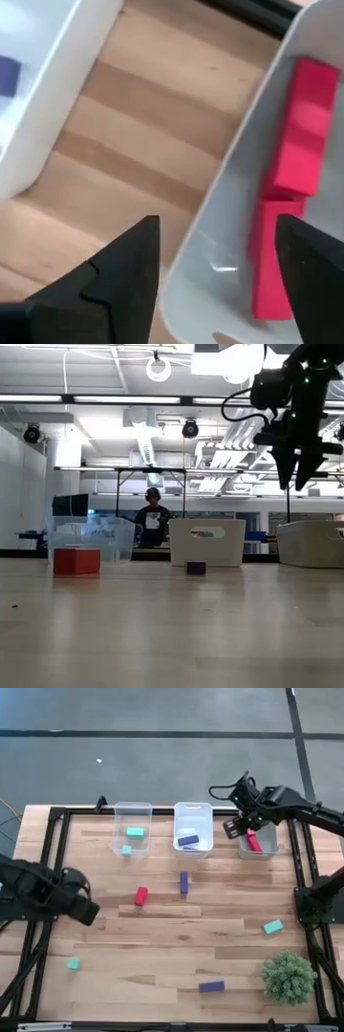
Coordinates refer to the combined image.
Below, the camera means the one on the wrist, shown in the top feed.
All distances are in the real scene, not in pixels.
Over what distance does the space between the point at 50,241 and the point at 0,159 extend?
0.328ft

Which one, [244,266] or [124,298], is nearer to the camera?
[124,298]

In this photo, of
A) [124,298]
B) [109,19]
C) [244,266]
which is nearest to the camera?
[124,298]

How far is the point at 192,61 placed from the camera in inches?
10.03

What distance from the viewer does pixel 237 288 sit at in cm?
25.7

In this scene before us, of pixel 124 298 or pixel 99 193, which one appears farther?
pixel 99 193

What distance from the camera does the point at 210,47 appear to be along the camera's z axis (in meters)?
0.255

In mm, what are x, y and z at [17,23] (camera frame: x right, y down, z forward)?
(-108, -104, 249)

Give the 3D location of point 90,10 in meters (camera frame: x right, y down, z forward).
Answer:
(-0.044, -0.087, 0.190)

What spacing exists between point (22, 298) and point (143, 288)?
0.209m

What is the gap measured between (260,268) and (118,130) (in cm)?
13.5

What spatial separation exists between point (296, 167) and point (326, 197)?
2.01 inches

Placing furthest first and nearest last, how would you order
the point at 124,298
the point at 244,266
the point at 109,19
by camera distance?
the point at 244,266
the point at 109,19
the point at 124,298

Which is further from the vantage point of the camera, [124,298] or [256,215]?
[256,215]

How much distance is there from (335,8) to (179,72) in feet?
0.364

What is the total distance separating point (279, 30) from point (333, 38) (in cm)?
4.4

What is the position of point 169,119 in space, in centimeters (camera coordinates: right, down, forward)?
(-0.1, -3.8, 25.5)

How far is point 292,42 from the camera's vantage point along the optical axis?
0.216 m

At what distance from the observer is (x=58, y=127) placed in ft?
0.789

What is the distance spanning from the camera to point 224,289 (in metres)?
0.256

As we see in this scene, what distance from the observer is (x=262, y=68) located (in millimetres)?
255

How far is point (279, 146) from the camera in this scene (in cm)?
23.1

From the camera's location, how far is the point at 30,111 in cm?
17.8
